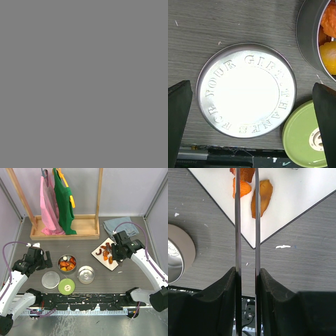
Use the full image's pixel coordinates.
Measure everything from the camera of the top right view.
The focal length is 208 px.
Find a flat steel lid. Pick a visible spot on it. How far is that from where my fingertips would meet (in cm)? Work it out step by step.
Where the fingertips would meet: pixel (251, 85), depth: about 14.9 cm
Flat steel lid: pixel (246, 90), depth: about 26.7 cm
Ahead = object depth - fingertip depth = 26.7 - 14.9 = 11.8 cm
Right of the fingertips: about -0.8 cm
Down from the fingertips: about 2.0 cm
Total distance = sqrt(ahead^2 + right^2 + down^2) = sqrt(11.8^2 + (-0.8)^2 + 2.0^2) = 12.0 cm
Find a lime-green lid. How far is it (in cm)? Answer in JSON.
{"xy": [310, 135], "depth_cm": 30.4}
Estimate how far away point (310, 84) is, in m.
0.29
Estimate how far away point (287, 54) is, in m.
0.28
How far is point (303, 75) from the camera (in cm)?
28.8
